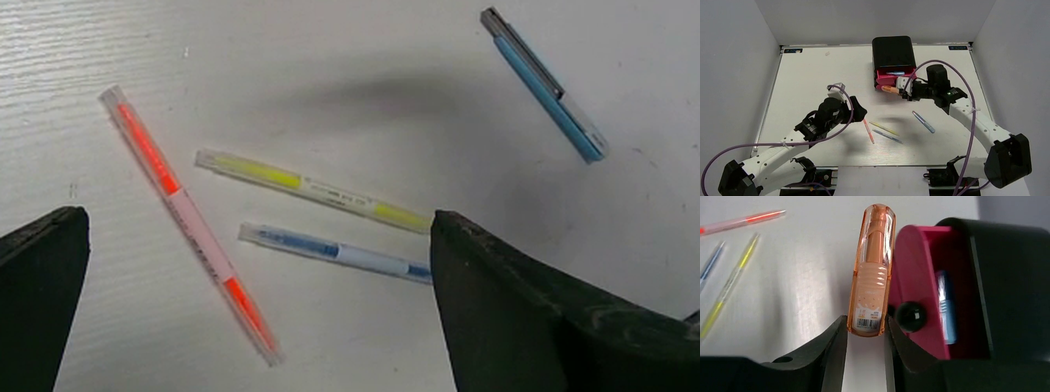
I'm aiming for the orange marker at pixel (151,155): left or right from here?
left

Say the depth of the orange marker at pixel (151,155). Measure in mm. Digits only.
274

